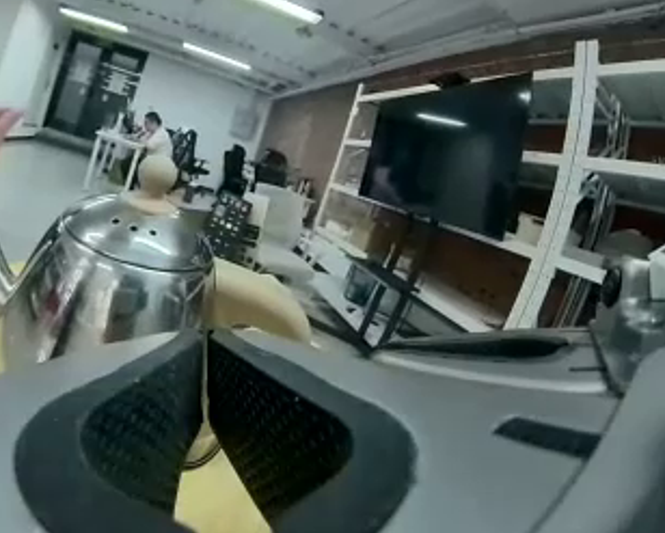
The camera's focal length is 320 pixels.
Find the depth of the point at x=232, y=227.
0.43 m

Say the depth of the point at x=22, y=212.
1.71 m

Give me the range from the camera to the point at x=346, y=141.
2.94 m

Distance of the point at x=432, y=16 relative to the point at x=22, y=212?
4.21 m

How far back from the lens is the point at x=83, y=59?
3.21 m

